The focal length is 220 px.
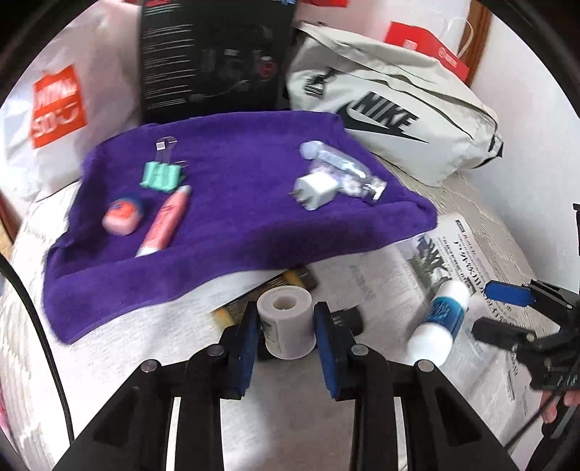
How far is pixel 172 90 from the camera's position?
21.4cm

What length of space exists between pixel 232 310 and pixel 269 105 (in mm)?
310

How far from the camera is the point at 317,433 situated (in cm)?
10.5

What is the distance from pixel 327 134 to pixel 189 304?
0.28 m

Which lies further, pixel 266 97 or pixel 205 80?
pixel 266 97

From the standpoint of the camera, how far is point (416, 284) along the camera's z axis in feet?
0.61

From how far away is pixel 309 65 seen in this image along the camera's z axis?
25.1 cm

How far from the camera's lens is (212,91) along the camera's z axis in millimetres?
241

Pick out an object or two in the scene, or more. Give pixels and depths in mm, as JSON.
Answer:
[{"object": "white roll", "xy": [285, 322], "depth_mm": 102}]

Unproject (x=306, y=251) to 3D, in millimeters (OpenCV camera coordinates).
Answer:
(15, 0, 167)

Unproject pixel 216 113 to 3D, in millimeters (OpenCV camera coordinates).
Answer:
(-103, -205, 272)

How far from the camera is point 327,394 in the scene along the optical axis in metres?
0.12

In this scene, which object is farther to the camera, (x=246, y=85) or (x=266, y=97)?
(x=266, y=97)

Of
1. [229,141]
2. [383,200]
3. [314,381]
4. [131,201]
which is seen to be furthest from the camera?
[229,141]

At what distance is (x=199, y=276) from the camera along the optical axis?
0.14 meters

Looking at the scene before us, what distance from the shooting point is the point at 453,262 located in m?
0.21

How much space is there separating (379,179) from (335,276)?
0.12 meters

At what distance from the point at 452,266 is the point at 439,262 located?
25mm
